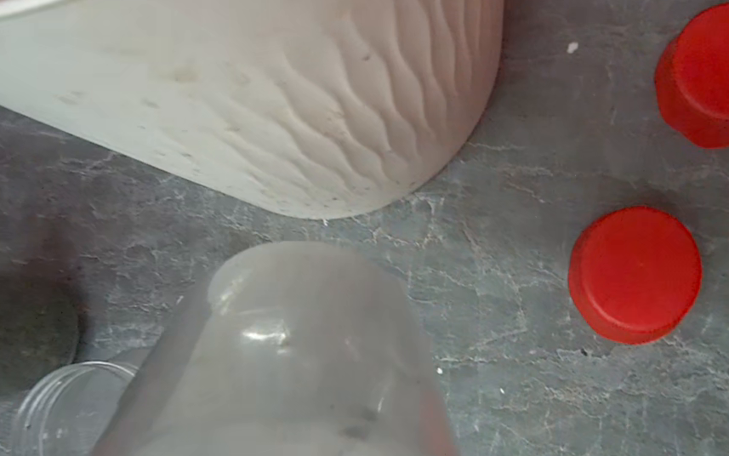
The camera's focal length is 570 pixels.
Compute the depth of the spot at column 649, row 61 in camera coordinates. 0.331 meters
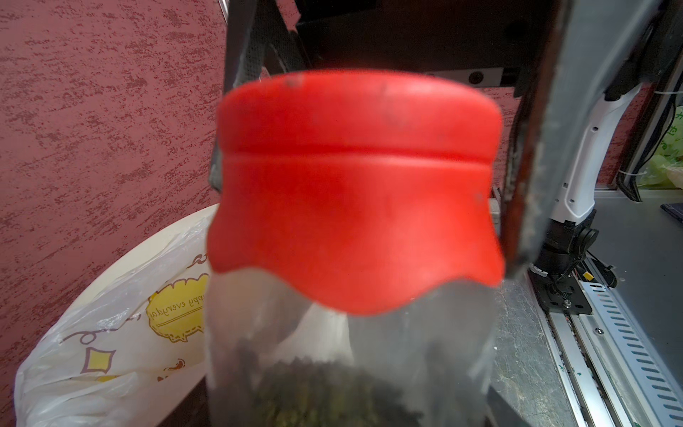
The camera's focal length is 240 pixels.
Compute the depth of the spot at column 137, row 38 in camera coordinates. 0.477 meters
